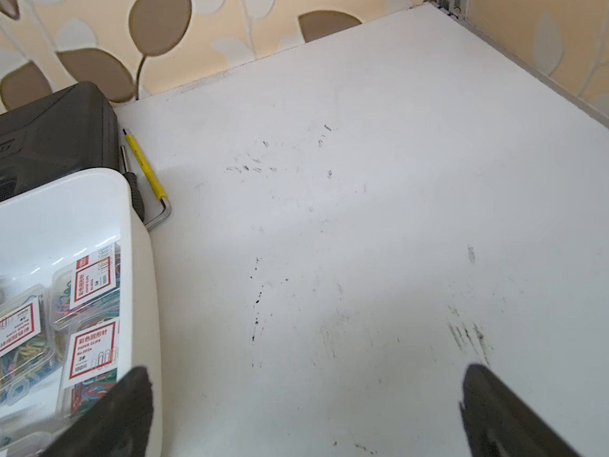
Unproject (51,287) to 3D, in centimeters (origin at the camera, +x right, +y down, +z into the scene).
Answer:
(-21.2, 4.4, 30.6)

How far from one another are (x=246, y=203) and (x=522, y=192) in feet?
0.792

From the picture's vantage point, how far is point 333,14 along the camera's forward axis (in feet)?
1.689

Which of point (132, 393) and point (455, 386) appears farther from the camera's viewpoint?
point (455, 386)

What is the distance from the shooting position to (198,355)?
10.63 inches

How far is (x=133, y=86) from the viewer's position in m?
0.521

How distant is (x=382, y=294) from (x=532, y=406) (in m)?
0.102

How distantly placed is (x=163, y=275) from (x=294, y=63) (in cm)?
32.7

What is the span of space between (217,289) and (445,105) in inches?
11.39

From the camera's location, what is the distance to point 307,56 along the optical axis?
49.5 centimetres

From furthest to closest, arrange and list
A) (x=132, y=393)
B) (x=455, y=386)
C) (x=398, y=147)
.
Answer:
(x=398, y=147) → (x=455, y=386) → (x=132, y=393)

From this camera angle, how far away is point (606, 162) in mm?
295

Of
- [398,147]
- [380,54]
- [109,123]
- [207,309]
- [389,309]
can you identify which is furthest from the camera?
[380,54]

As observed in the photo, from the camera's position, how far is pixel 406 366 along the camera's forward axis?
0.782 feet

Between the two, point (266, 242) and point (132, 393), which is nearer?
point (132, 393)

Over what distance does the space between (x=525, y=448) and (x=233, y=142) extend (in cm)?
38.0

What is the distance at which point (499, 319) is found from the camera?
0.243m

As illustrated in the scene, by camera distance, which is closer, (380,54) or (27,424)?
(27,424)

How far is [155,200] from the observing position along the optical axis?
372 mm

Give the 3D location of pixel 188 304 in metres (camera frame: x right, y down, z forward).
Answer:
(-0.093, 0.055, 0.297)

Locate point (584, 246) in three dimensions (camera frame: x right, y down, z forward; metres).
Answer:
(0.199, 0.011, 0.259)

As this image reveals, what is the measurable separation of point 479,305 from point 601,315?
0.229 feet

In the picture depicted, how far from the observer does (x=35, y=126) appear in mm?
384
